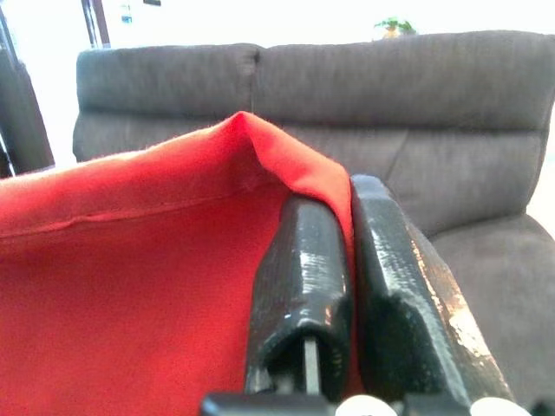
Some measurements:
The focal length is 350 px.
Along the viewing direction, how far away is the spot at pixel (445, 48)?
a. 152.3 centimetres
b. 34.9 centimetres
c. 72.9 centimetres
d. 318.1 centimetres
c.

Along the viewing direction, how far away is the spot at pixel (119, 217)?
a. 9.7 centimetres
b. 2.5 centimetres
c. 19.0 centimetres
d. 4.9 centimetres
a.

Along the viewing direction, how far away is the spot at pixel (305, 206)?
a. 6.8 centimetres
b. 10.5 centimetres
a.

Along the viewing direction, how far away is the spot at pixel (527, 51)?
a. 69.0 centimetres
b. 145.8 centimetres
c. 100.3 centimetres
a.

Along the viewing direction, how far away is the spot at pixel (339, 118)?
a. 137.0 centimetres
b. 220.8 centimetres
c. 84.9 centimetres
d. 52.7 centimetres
c.

